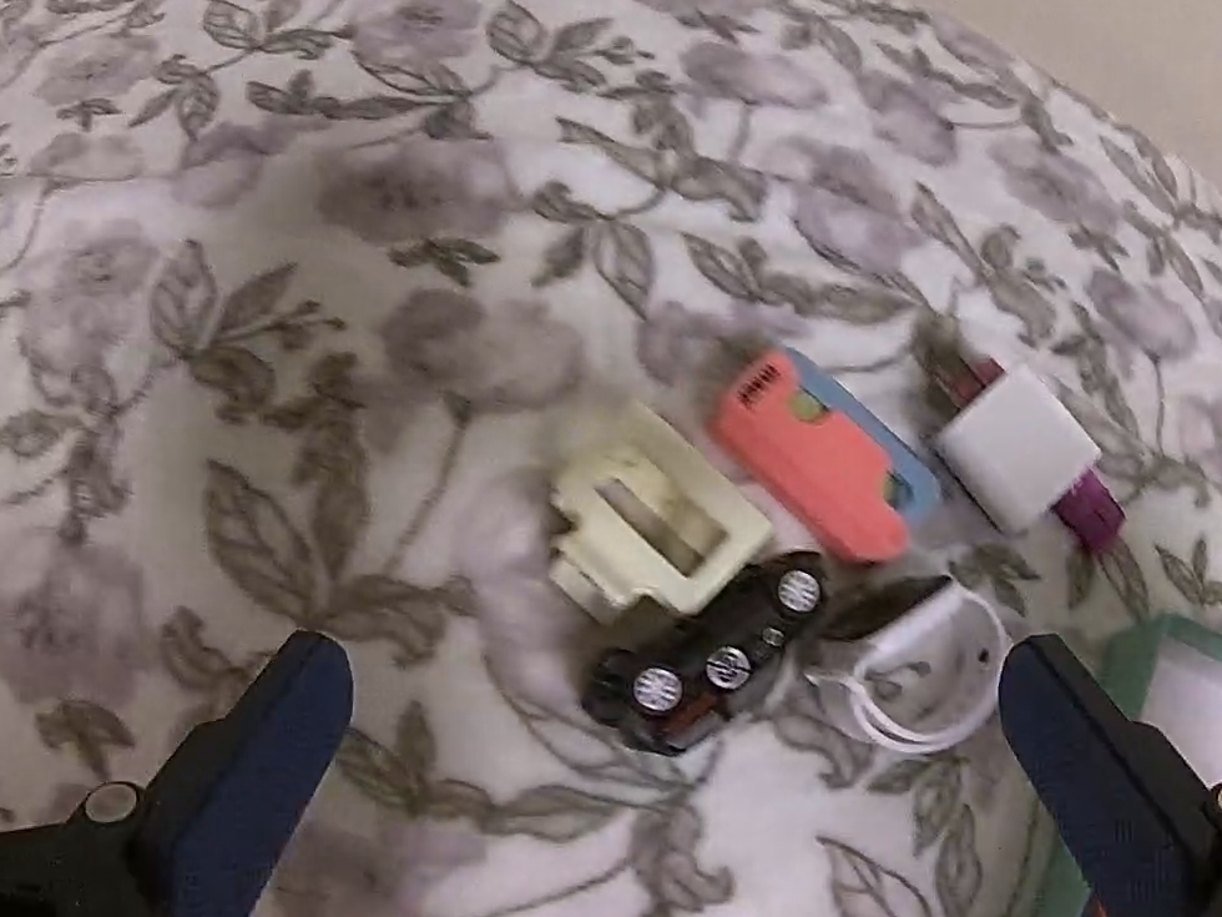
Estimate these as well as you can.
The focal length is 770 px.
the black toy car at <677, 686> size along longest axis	2.6 inches
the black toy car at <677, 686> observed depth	6.9 inches
